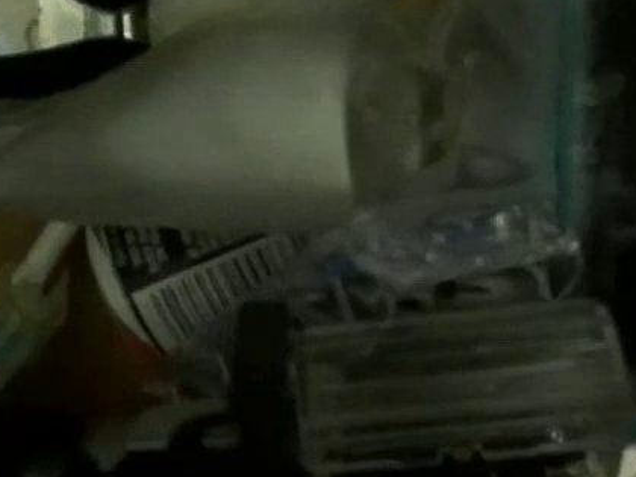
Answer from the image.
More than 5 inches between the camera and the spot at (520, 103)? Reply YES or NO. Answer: YES.
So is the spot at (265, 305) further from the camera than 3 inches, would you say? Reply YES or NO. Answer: YES.
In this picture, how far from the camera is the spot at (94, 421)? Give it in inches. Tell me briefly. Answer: The depth is 9.1 inches.
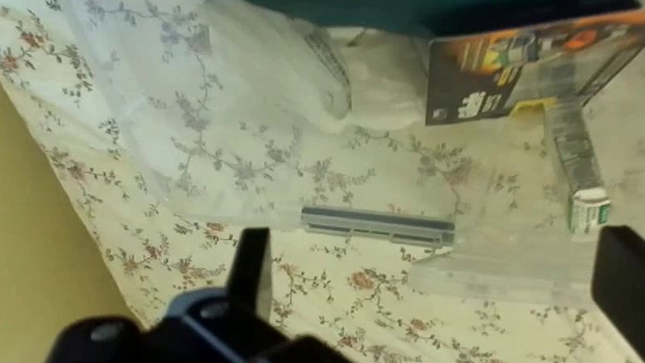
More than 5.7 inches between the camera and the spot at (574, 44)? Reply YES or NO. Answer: YES.
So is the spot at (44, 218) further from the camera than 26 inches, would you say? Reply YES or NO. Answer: YES.
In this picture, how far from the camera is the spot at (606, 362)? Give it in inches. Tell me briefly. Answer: The depth is 32.0 inches.
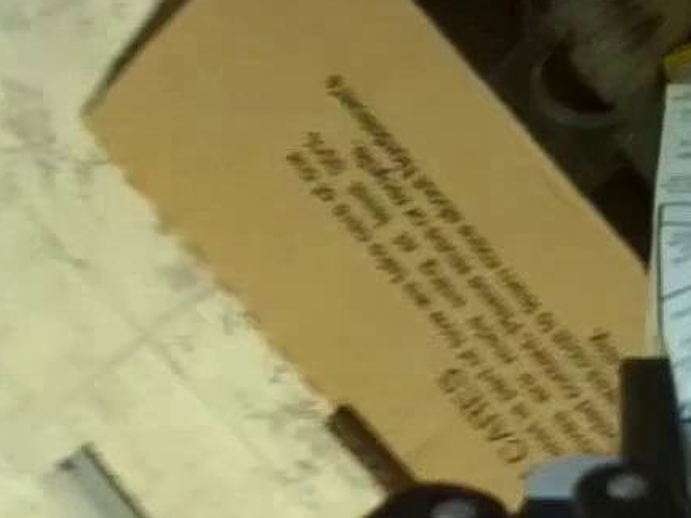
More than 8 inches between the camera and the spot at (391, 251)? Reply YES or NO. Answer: YES.
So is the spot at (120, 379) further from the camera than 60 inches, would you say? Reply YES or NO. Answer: NO.
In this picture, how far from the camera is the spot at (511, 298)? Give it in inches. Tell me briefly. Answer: The depth is 13.0 inches.
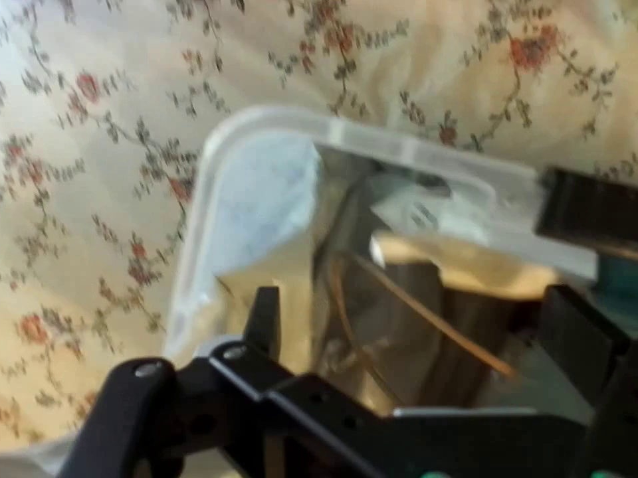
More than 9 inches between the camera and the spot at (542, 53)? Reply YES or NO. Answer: YES.
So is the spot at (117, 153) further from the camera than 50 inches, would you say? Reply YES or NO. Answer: NO.
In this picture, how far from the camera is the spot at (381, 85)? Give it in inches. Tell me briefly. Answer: The depth is 18.3 inches.
